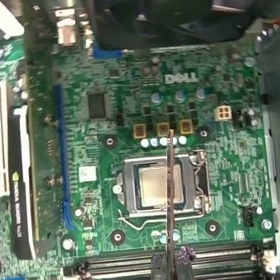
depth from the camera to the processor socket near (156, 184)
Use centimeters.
25.4 cm
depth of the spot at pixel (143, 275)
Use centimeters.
25.1 cm
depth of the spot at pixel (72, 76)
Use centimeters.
26.5 cm
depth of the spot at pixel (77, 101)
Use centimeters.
26.4 cm
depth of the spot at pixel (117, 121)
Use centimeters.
26.0 cm
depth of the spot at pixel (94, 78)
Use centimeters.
26.5 cm
